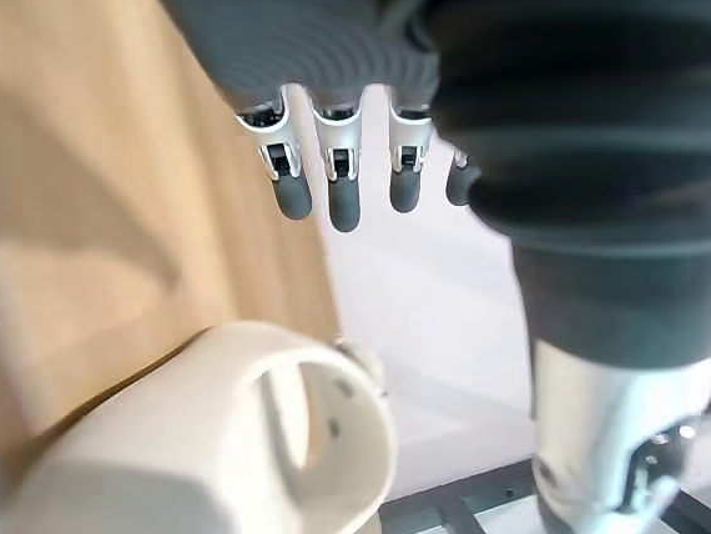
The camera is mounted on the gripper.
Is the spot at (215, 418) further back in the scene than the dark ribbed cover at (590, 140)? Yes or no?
Yes
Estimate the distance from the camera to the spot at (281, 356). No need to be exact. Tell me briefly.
About 0.13 m.
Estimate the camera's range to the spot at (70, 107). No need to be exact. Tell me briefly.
Somewhere near 0.11 m.
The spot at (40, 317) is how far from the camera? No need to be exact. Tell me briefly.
About 0.06 m.
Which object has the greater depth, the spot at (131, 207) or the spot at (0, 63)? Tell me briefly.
The spot at (131, 207), by depth.
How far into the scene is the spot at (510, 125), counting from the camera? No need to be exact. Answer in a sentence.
The depth is 0.04 m.
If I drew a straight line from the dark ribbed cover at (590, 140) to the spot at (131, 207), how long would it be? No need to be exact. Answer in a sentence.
It comes to 0.15 m.
